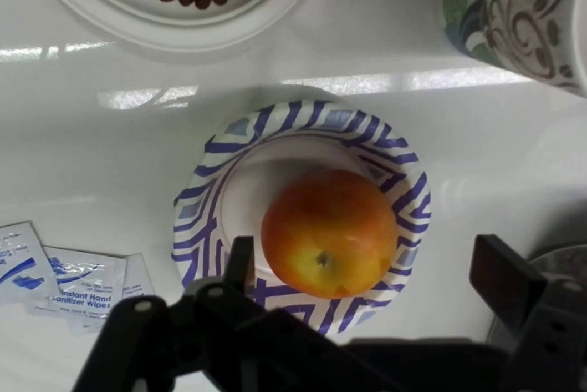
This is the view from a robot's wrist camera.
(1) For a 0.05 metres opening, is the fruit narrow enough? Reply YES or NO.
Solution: NO
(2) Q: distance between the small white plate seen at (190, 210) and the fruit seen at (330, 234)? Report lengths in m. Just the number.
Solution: 0.071
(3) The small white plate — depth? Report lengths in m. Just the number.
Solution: 0.204
